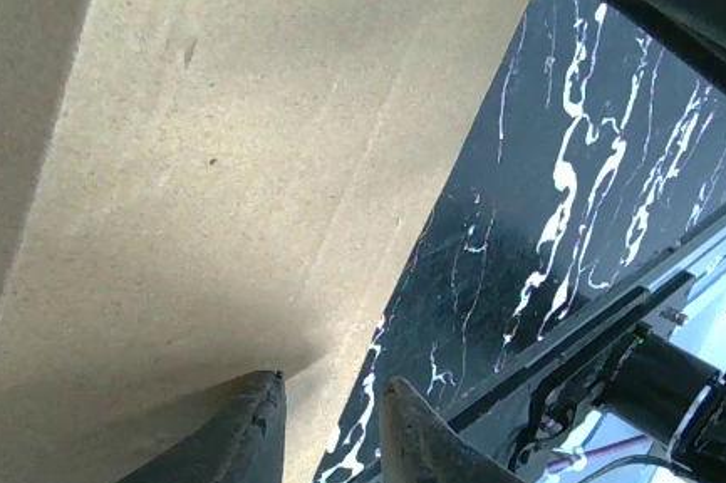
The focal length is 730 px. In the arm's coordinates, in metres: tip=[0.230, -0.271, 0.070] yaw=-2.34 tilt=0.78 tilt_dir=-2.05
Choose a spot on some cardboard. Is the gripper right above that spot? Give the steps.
Cardboard: at (191, 66)
Going straight down, the gripper lands at: (310, 373)
Error right in the picture ≈ -0.021 m
Error up in the picture ≈ 0.072 m
Picture right, in the arm's axes = (cos(yaw), sin(yaw)) = (cos(-2.34), sin(-2.34)) = (-0.696, -0.718)
Picture up, in the arm's axes = (-sin(yaw), cos(yaw)) = (0.718, -0.696)
Move = error right × picture right + error up × picture up = -0.021 × (-0.696, -0.718) + 0.072 × (0.718, -0.696) = (0.066, -0.035) m
Target = tip + move = (0.230, -0.271) + (0.066, -0.035) = (0.296, -0.306) m
Length of the move = √(0.066² + (-0.035)²) = 0.075 m
Lined up (within 0.02 m)? 0.075 ≥ 0.02, so no
